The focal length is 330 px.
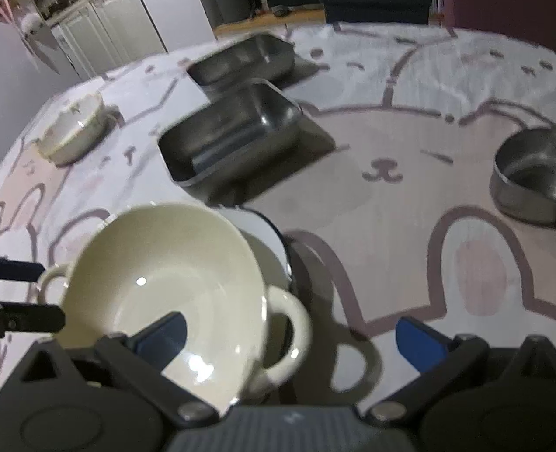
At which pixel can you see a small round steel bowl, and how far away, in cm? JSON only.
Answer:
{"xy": [548, 175], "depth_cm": 21.9}

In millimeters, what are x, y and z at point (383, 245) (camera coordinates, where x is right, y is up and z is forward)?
(81, -15, 239)

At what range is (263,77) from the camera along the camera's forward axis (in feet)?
1.231

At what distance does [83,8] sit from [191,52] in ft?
7.589

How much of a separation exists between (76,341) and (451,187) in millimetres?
332

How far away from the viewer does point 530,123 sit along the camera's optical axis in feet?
0.876

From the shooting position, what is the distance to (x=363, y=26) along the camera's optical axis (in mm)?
452

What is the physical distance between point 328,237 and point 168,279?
5.23 inches

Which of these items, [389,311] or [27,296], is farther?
[27,296]

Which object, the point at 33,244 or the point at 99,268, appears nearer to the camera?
the point at 99,268

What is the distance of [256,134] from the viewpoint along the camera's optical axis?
1.146 ft

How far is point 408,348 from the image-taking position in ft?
0.368

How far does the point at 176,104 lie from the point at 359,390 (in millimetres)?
430

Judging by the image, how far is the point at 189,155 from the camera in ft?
1.131

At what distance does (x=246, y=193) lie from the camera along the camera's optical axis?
11.95 inches

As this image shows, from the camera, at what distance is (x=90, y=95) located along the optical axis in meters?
0.484

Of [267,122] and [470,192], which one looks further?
[267,122]

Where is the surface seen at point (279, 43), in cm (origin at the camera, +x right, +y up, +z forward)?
(0.0, 25.0, 39.4)
